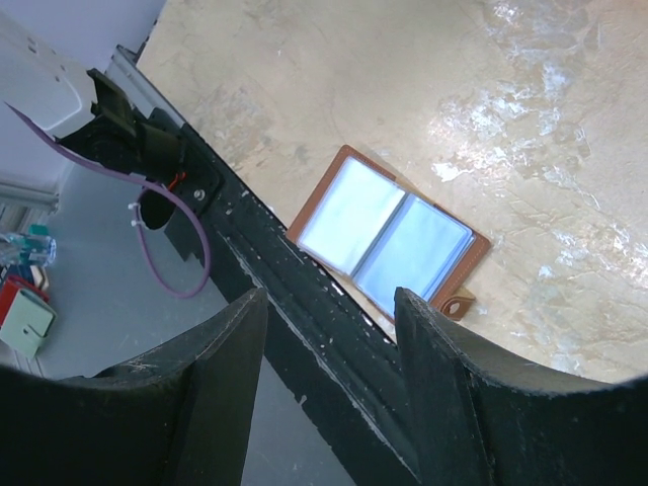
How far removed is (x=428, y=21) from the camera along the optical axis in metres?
0.357

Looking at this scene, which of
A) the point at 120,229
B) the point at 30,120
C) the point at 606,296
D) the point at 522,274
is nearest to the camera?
the point at 606,296

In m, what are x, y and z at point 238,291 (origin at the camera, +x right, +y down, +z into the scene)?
(-0.103, 0.046, 0.441)

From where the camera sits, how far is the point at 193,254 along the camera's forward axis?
49.2 cm

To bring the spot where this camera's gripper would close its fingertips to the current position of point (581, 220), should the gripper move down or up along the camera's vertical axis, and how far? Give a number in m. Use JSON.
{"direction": "up", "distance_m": 0.038}

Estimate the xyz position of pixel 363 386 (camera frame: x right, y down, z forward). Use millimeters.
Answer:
(28, 121, 350)

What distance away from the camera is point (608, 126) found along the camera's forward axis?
0.273 metres

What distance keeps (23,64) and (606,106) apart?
45.9 centimetres

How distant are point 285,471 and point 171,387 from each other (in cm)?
37.3

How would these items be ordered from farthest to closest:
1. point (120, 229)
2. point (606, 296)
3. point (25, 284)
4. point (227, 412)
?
point (25, 284), point (120, 229), point (606, 296), point (227, 412)

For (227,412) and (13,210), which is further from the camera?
(13,210)

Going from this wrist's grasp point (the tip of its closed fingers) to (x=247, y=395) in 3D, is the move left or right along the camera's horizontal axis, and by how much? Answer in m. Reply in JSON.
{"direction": "left", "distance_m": 0.023}

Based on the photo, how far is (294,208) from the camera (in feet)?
1.378

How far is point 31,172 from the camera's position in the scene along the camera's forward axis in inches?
27.53

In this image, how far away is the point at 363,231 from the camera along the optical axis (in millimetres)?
353

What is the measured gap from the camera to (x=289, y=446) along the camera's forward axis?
0.383 metres

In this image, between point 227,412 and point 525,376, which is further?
point 227,412

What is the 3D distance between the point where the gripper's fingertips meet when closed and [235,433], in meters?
0.061

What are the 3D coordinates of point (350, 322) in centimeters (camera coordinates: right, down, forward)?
(1.7, 6.7, 36.6)

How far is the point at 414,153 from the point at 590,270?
165 mm

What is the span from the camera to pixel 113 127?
1.346ft

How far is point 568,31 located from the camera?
293 millimetres

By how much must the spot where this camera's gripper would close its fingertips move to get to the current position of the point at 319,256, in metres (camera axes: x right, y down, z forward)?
(-0.010, -0.011, 0.211)

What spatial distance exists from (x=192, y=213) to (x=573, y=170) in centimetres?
40.2

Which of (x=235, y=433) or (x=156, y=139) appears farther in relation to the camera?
(x=156, y=139)

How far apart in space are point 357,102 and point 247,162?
15.2 cm

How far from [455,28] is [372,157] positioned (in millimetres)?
130
